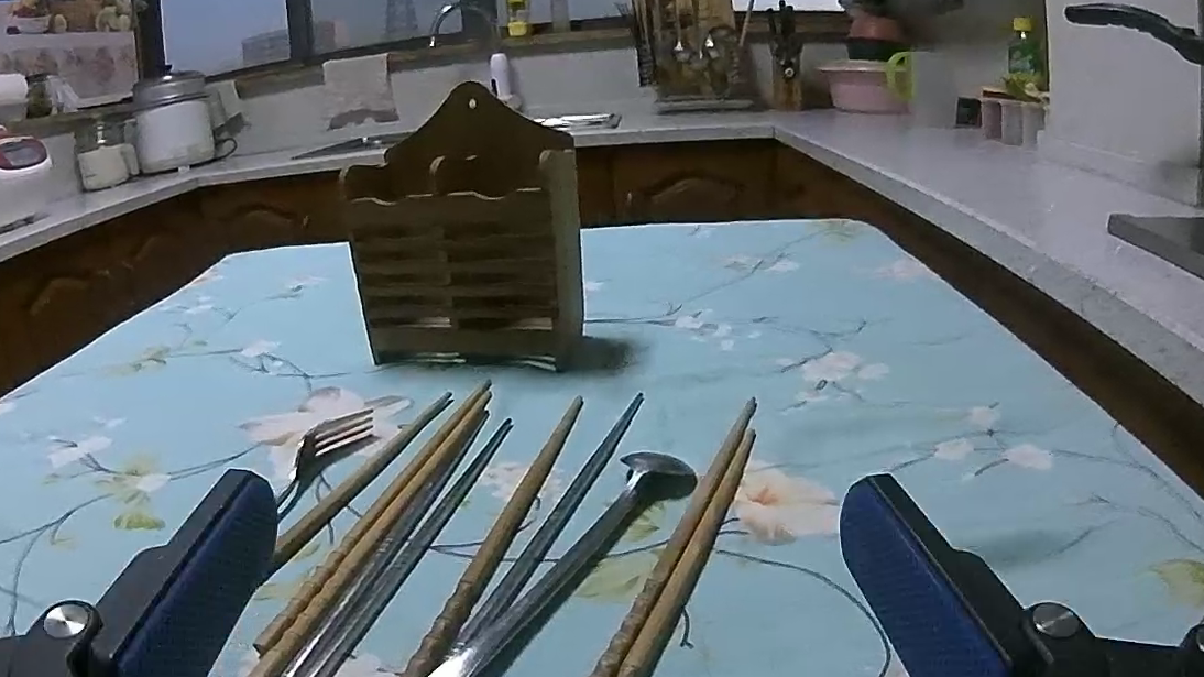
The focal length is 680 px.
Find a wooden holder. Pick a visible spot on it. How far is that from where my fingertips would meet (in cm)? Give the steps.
Where the fingertips would meet: at (560, 467), depth ≈ 12.9 cm
Wooden holder: at (462, 250), depth ≈ 42.9 cm
Ahead = object depth − fingertip depth = 42.9 − 12.9 = 30.0 cm
Right of the fingertips ≈ -6.0 cm
Down from the fingertips ≈ -5.6 cm
Total distance = √(ahead² + right² + down²) = √(30.0² + (-6.0)² + (-5.6)²) = 31.1 cm
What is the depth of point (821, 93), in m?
1.765
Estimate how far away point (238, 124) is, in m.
2.110
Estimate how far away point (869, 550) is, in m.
0.093
